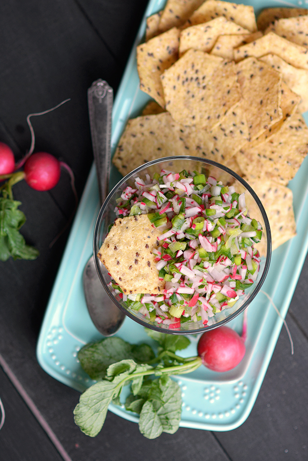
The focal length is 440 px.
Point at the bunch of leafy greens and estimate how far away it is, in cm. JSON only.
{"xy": [141, 379], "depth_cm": 26.5}
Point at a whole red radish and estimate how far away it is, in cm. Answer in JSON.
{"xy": [221, 349], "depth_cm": 26.9}
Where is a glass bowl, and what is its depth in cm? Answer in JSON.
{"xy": [226, 181], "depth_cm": 25.2}
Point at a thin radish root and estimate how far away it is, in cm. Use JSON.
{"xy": [33, 134], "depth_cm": 29.1}
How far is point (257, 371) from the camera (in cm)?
27.9
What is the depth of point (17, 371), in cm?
29.8
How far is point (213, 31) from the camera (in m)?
0.261
